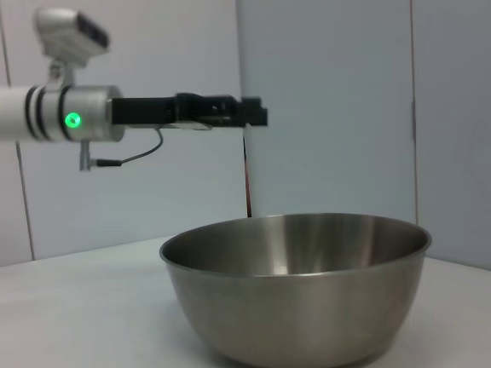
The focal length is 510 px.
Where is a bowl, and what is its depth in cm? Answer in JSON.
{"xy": [292, 291], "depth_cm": 33.5}
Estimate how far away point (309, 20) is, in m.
0.782
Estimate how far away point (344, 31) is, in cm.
72.2
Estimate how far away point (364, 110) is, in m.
0.717
